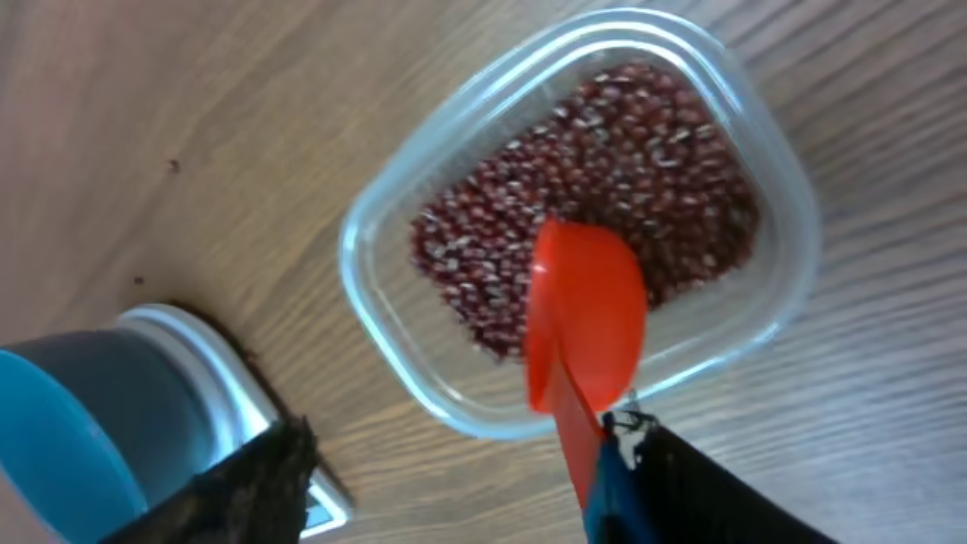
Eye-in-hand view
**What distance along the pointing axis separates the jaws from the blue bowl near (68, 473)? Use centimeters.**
About 19.4 cm.

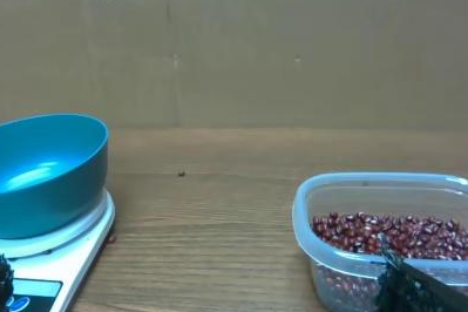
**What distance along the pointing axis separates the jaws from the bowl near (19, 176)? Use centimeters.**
About 30.5 cm.

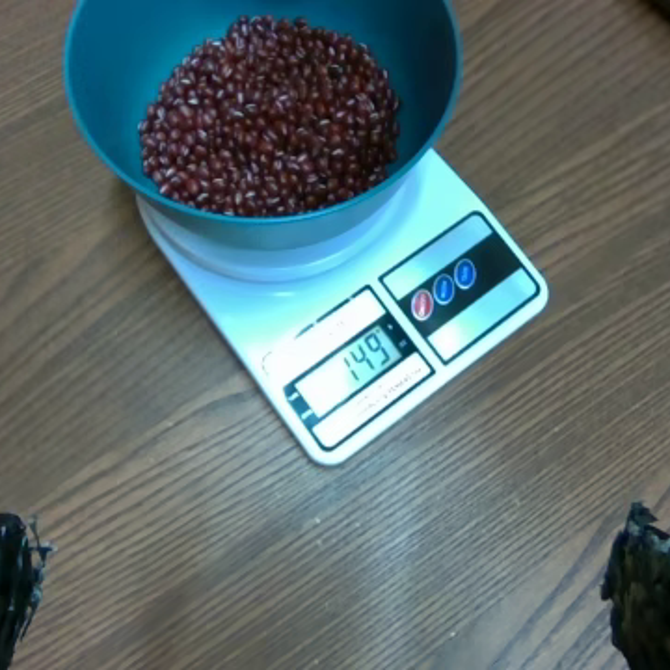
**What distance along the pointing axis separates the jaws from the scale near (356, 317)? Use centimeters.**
About 20.6 cm.

